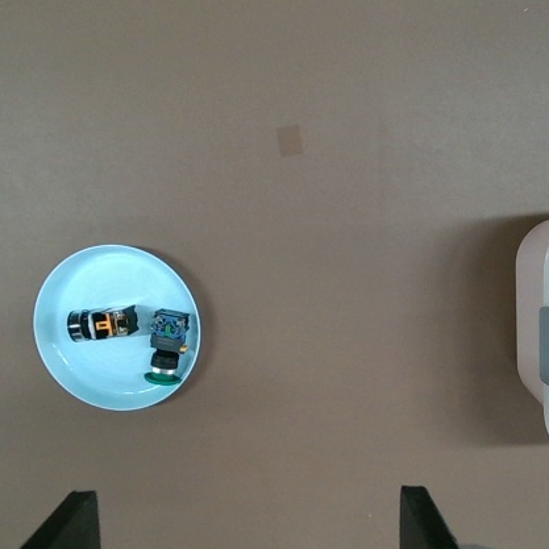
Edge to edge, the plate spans 18.5 centimetres.
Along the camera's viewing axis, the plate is 58.3 centimetres out.
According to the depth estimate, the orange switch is 53.9 centimetres from the camera.
